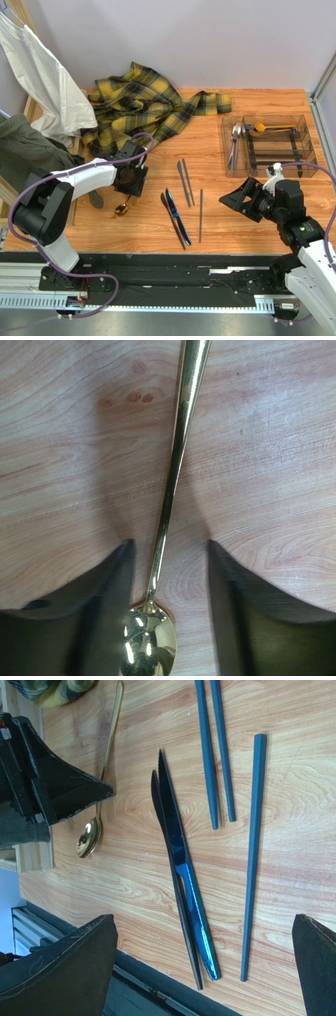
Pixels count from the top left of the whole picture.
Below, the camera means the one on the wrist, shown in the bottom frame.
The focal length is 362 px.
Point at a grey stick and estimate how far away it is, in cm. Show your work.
Pixel: (253, 847)
Edge pixels: (246, 980), (261, 733)
Size in pixels = √((261 - 246)² + (980 - 733)²) = 247 px
Actual size ≈ 18.7 cm
Distance = focal length · actual size / size in pixels = 362 · 18.7 / 247 = 27.4 cm
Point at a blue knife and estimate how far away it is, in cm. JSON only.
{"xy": [187, 873], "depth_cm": 32.5}
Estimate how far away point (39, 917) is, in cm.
71.3
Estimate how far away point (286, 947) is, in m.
0.26
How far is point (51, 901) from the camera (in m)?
0.62
